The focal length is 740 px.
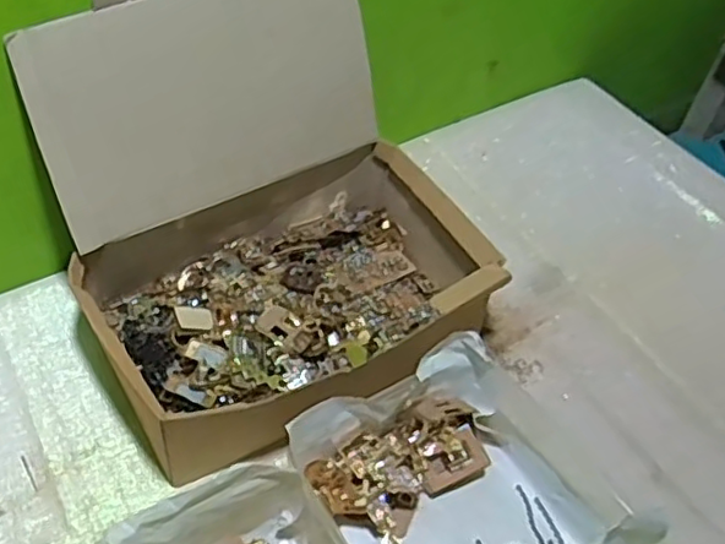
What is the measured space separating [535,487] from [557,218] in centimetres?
30.8

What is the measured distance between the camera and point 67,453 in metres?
0.61

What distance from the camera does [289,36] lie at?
64.1cm

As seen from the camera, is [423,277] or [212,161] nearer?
[212,161]

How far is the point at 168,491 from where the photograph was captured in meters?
0.59

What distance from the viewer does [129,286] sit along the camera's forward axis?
2.196 feet

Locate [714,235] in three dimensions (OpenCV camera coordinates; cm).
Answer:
(34.6, -3.8, 83.1)

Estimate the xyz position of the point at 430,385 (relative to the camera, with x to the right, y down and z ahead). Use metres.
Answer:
(0.051, 0.093, 0.638)

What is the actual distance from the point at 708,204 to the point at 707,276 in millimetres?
99

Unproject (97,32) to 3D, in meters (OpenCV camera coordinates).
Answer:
(-0.213, -0.193, 0.558)

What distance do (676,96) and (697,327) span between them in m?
0.50

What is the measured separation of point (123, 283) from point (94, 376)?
9.0 cm

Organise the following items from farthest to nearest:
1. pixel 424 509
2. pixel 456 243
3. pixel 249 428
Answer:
pixel 456 243
pixel 424 509
pixel 249 428

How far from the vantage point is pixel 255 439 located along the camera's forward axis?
54.8 centimetres

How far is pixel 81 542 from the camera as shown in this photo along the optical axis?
555 millimetres

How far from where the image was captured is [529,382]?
0.71m

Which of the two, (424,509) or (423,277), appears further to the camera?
(423,277)

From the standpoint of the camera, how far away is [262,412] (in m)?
0.54

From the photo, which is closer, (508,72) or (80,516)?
(80,516)

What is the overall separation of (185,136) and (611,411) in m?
0.44

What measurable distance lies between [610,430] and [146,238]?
1.421 ft

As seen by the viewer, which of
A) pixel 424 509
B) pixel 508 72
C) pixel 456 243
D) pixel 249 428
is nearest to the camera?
pixel 249 428

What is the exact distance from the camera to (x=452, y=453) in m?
0.61
